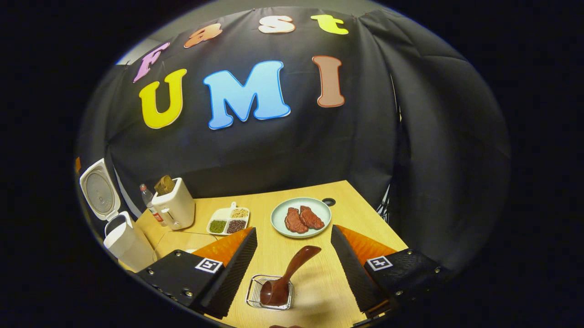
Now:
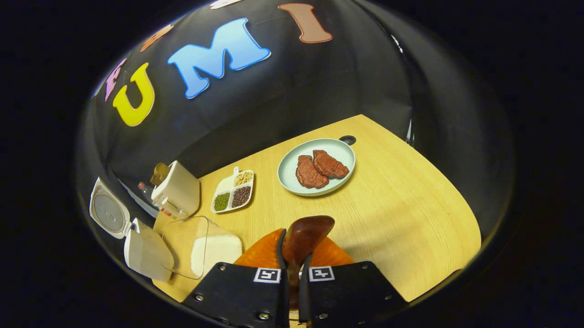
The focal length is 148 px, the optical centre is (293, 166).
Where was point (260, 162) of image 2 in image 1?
[256, 203]
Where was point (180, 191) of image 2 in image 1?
[181, 206]
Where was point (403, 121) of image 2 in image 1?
[381, 188]
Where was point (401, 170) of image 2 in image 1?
[364, 228]
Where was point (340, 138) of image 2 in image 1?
[323, 199]
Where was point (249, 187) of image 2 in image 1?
[244, 222]
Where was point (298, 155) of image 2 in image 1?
[288, 206]
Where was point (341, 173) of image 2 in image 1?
[319, 226]
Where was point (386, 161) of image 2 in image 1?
[354, 221]
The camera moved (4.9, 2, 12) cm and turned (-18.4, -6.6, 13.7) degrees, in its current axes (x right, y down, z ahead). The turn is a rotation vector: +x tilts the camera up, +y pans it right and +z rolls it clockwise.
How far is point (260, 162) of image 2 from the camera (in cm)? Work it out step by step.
Same point in image 1: (256, 203)
Lens distortion: too large to triangulate
Depth by eye ≈ 50.3 cm
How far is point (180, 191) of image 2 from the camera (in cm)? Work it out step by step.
Same point in image 1: (181, 206)
Lens distortion: too large to triangulate
Depth by eye ≈ 37.8 cm
